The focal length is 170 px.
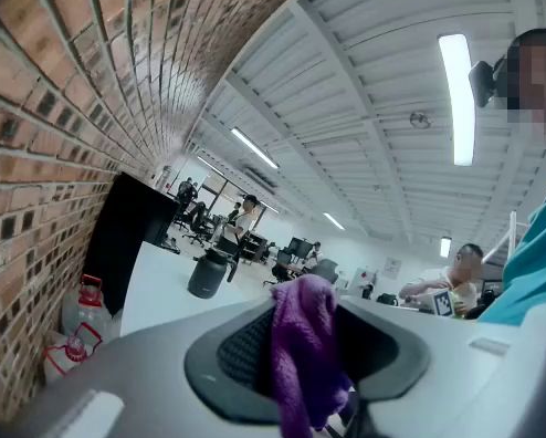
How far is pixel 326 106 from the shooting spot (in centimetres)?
187.6

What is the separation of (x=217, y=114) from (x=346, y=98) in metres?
2.892

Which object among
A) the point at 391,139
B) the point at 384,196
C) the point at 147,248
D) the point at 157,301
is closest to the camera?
the point at 157,301

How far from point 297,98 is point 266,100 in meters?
0.564

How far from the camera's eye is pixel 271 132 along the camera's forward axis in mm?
3062

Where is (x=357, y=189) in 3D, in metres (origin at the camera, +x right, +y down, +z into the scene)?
(1.852, -0.657, 3.355)

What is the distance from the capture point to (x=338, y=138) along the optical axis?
2.306 m

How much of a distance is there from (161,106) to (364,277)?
5.277m

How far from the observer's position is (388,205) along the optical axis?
10.380 ft

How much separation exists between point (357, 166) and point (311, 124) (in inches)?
43.63

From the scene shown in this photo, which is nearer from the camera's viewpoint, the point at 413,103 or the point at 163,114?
the point at 163,114

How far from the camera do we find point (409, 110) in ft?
4.070

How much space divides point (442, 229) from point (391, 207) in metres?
1.357

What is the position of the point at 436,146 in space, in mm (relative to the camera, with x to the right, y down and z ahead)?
(1938, -899, 1358)

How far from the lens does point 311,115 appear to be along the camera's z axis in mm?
2170

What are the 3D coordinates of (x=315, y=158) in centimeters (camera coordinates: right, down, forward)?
(83.3, -121.8, 315.9)

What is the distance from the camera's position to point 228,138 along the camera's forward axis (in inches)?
151.25

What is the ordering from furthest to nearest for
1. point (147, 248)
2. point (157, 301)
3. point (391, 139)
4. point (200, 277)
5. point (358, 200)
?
point (358, 200) > point (391, 139) > point (147, 248) > point (200, 277) > point (157, 301)

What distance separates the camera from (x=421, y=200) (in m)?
2.352

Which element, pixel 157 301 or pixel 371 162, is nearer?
pixel 157 301

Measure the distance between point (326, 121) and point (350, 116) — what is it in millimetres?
392

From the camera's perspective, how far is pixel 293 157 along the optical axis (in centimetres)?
352.0

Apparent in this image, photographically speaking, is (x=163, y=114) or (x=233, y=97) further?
(x=233, y=97)
